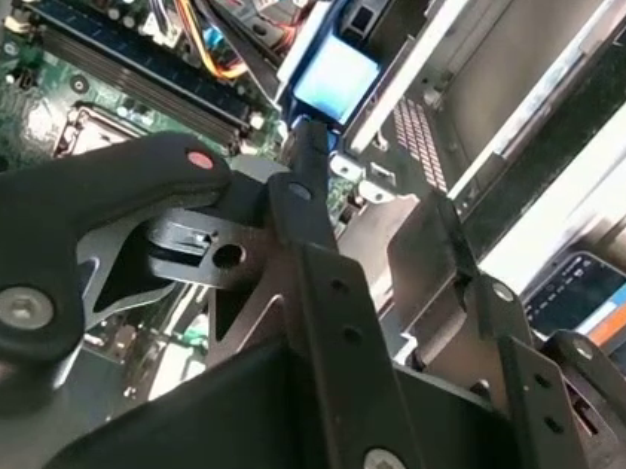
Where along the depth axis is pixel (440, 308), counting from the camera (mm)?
121
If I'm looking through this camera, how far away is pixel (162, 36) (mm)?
323
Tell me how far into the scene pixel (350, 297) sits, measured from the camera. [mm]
88
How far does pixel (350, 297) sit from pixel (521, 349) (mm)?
33
